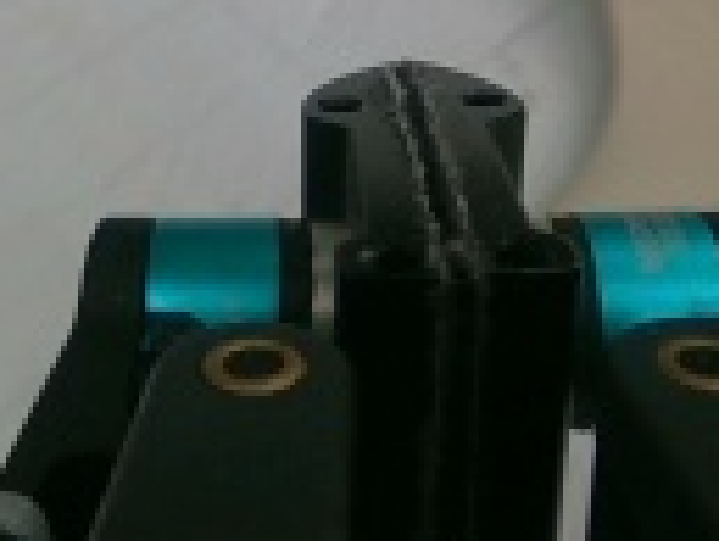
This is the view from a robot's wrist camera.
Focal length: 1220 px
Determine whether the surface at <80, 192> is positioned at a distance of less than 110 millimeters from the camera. no
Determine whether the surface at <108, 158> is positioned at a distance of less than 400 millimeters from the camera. yes
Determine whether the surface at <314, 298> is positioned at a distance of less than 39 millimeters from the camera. no
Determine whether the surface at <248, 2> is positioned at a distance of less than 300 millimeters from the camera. yes
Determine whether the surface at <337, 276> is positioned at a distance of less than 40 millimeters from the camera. no
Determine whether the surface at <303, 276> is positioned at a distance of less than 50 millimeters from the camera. no
